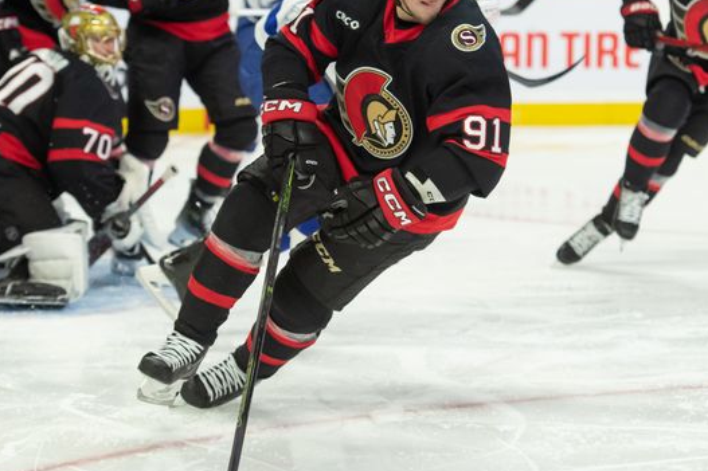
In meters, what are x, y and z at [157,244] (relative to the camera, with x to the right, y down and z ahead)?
(-0.57, 0.03, 9.24)

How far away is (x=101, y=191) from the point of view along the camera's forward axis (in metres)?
7.91

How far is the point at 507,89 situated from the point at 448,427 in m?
0.79

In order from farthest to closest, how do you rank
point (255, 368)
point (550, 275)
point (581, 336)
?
point (550, 275) → point (581, 336) → point (255, 368)

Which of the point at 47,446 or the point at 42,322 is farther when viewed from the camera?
the point at 42,322

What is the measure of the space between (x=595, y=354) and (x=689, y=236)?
3.20 metres

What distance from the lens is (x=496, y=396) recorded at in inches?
245

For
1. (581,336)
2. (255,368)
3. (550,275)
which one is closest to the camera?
(255,368)

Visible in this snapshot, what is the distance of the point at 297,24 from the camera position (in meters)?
5.67

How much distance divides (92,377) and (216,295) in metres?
0.85

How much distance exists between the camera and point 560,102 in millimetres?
16041

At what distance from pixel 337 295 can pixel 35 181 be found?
8.01 ft

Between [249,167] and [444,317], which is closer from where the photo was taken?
[249,167]

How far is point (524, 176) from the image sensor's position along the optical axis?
12766mm

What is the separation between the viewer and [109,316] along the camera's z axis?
766 centimetres

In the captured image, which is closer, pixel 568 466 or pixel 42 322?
pixel 568 466

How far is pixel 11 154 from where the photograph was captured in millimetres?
7806

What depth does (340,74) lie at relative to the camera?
561cm

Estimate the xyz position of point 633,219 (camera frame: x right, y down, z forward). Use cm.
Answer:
(78, -5, 892)

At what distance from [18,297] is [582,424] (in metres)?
2.28

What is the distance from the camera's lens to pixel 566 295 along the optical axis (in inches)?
324

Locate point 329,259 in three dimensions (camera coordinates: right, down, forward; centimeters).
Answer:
(-4, 4, 550)

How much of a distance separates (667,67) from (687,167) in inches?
162
